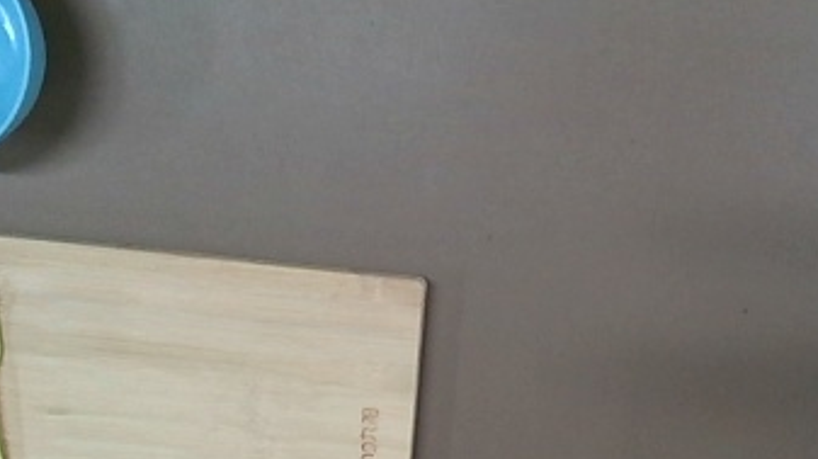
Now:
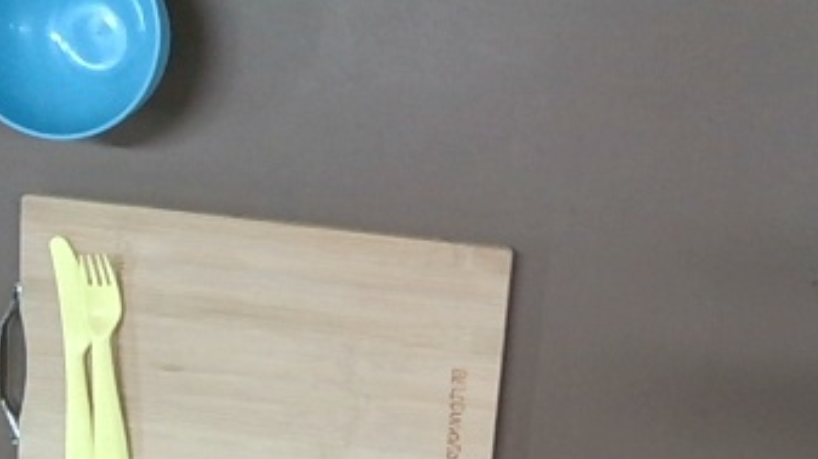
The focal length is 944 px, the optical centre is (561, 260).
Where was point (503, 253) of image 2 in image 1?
[415, 284]
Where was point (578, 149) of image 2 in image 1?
[494, 173]
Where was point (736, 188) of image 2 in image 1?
[661, 213]
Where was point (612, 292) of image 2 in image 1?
[533, 324]
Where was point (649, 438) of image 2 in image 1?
out of view
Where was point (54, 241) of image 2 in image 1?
out of view
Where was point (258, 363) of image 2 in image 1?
[152, 404]
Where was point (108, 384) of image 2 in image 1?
out of view
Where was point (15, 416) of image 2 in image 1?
out of view
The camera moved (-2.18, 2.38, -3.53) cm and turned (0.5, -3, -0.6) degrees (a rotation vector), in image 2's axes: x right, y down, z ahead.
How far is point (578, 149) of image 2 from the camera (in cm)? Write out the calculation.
In image 1: (494, 173)
Lens distortion: small
With the camera's turn undone = (494, 173) rotated by (-0.5, 3, 0.6) degrees = (544, 181)
Parallax in x = 544 - 578 = -34 px
Pixels from centre = 544 - 561 = -17 px
Depth = (focal length * move right - pixels from centre * move ahead) / parallax = (944 * (-2.18) - (-17) * (-3.53)) / (-34) = (-2057.92 - 60.01) / (-34) = -2117.93 / (-34) = 62.3 cm
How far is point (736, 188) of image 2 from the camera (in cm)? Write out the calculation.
In image 1: (661, 213)
Lens distortion: small
With the camera's turn undone = (661, 213) rotated by (-0.5, 3, 0.6) degrees = (712, 222)
Parallax in y = 222 - 188 = 34 px
Pixels from centre = 222 - 260 = -38 px
Depth = (focal length * move down - pixels from centre * move ahead) / parallax = (944 * 2.38 - (-38) * (-3.53)) / 34 = (2246.72 - 134.14) / 34 = 2112.58 / 34 = 62.1 cm
